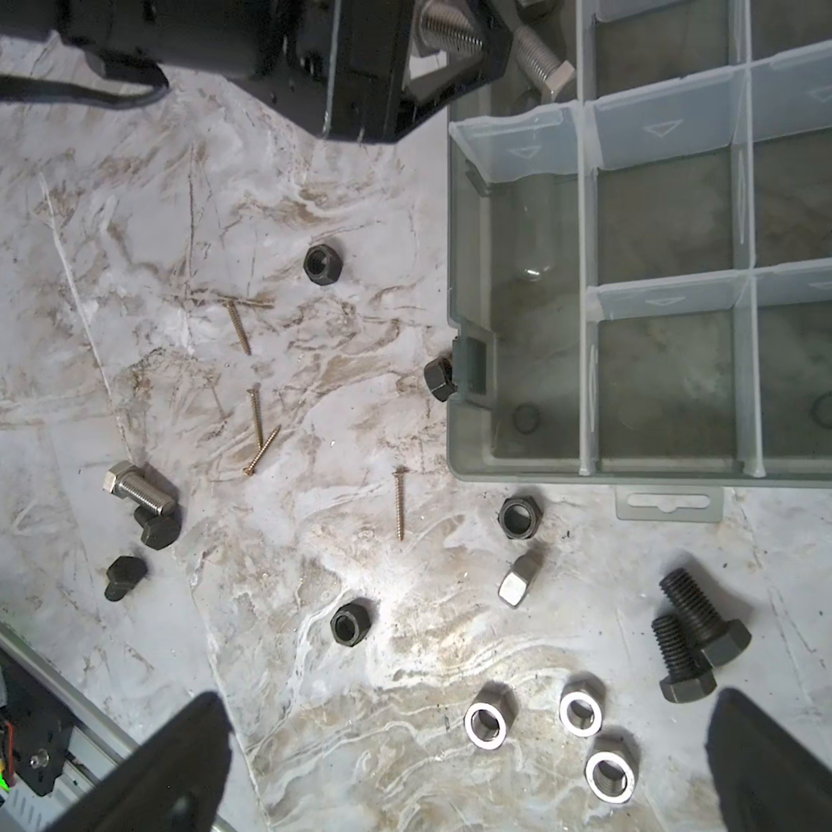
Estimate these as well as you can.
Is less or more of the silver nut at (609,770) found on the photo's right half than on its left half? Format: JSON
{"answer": "more"}
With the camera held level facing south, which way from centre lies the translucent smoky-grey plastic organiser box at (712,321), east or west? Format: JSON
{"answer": "west"}
